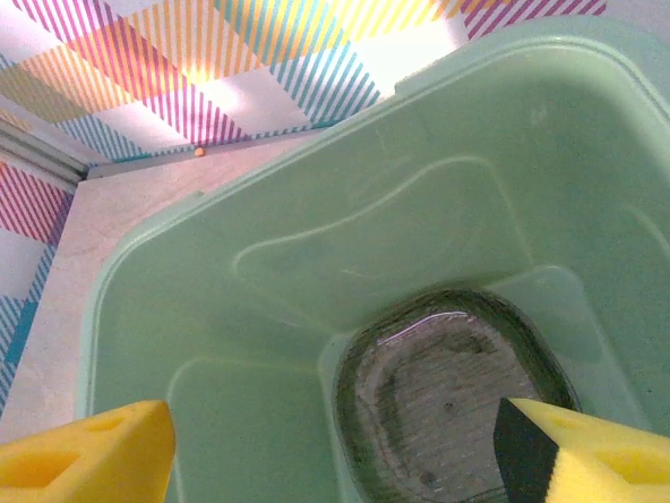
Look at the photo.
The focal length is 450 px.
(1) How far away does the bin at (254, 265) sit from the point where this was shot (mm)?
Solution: 256 millimetres.
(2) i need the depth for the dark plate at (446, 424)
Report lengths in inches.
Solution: 11.3 inches.
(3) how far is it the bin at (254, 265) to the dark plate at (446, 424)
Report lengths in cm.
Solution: 16.1 centimetres.
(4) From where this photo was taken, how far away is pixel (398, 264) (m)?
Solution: 0.278 metres.
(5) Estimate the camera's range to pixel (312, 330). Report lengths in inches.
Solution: 13.9 inches.
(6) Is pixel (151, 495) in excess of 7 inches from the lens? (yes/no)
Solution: No.
